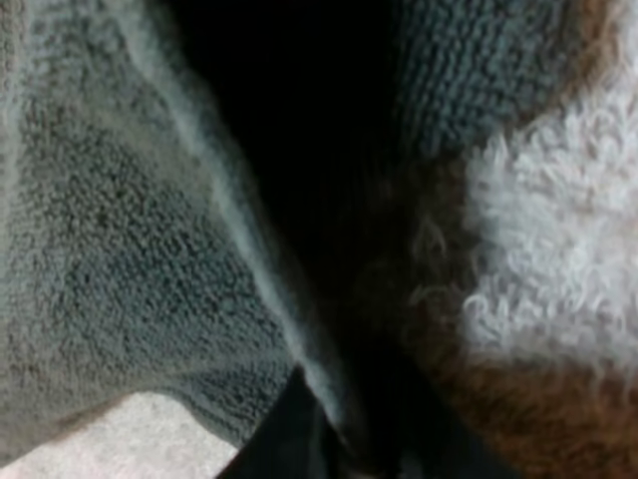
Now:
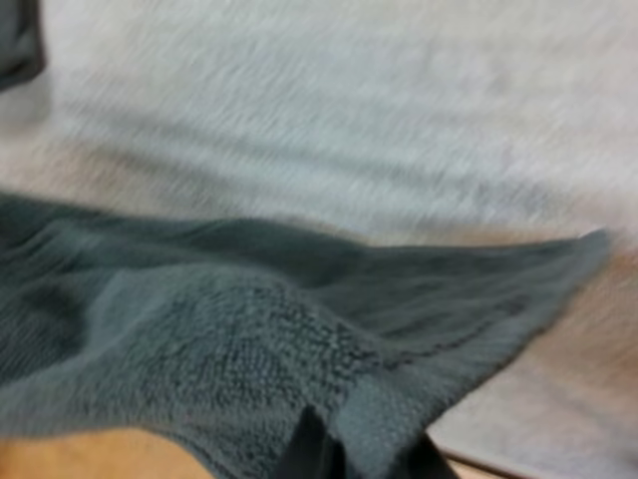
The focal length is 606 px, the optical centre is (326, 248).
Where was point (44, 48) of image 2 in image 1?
out of view
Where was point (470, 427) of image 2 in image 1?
out of view
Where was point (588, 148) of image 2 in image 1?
out of view
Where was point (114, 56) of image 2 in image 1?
out of view
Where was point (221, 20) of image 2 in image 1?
out of view
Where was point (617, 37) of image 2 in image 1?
out of view
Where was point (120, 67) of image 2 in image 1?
out of view
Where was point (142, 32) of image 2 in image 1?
out of view
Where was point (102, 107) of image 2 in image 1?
out of view
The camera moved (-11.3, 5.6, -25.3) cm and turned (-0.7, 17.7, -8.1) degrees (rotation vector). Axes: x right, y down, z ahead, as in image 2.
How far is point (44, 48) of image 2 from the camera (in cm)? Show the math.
Same point in image 1: out of view, so can't triangulate
Depth by eye: about 50.6 cm
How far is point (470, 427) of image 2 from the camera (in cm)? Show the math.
Same point in image 1: out of view, so can't triangulate
Depth by eye: about 36.8 cm
